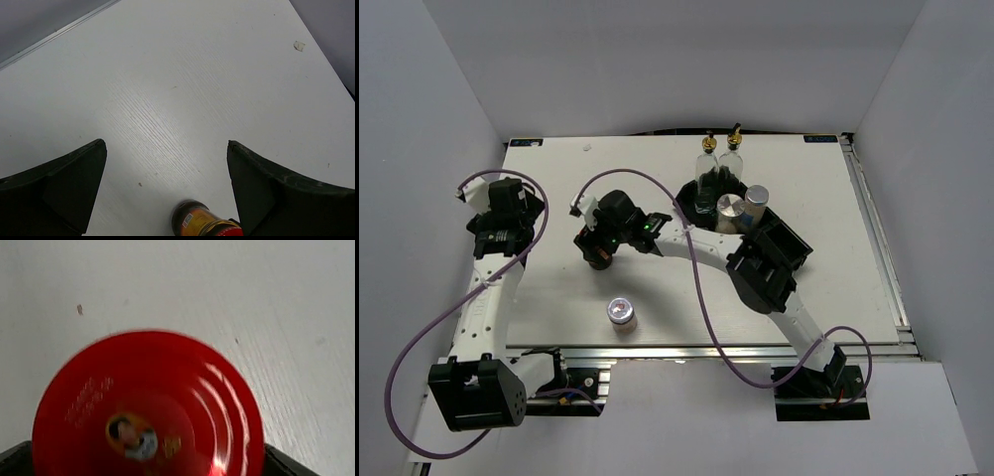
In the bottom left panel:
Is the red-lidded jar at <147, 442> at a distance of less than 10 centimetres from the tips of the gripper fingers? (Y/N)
Y.

